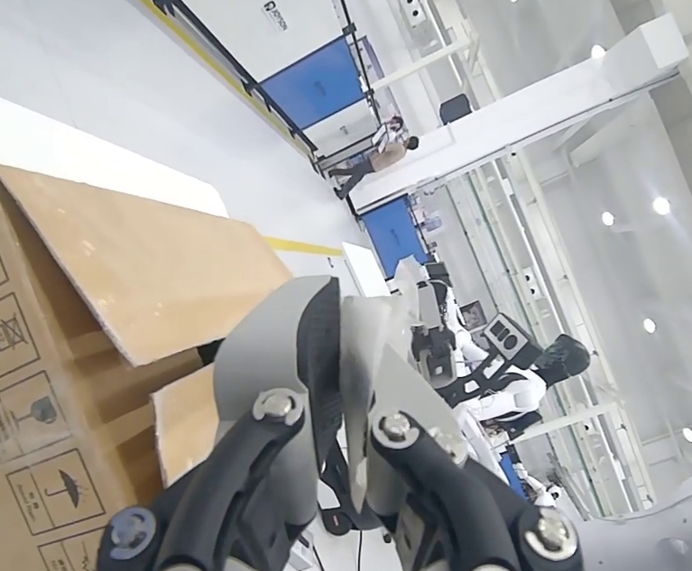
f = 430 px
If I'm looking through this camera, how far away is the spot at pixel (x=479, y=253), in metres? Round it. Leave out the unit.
6.11
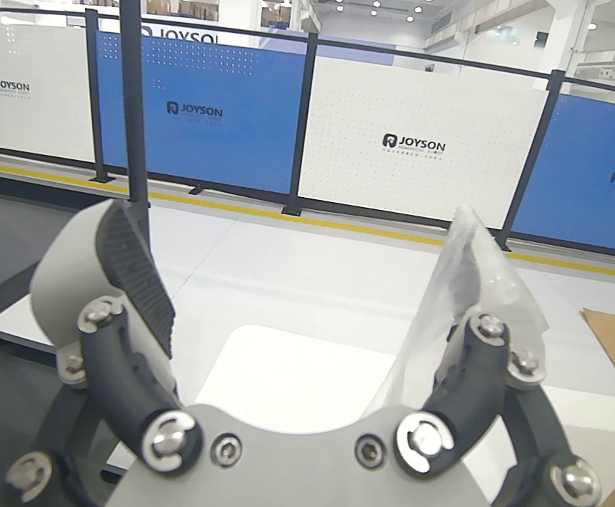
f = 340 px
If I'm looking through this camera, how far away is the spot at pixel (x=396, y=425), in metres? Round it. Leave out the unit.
0.06
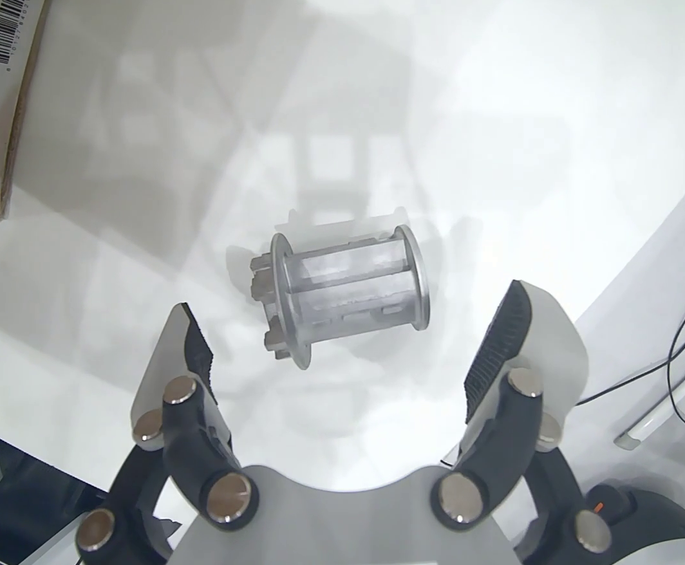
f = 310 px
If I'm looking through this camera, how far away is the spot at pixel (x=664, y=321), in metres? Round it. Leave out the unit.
0.70
